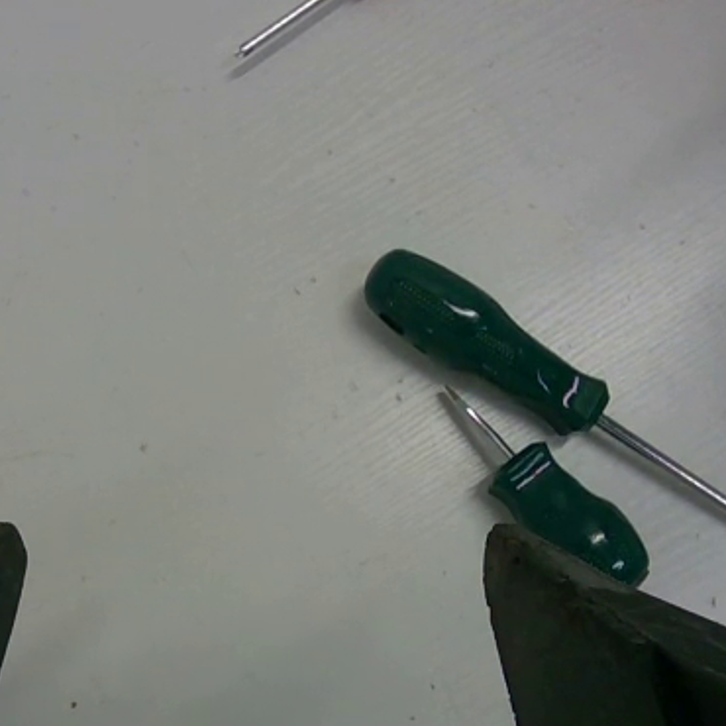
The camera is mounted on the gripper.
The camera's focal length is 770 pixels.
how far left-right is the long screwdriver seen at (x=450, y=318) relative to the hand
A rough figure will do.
Right: 3 inches
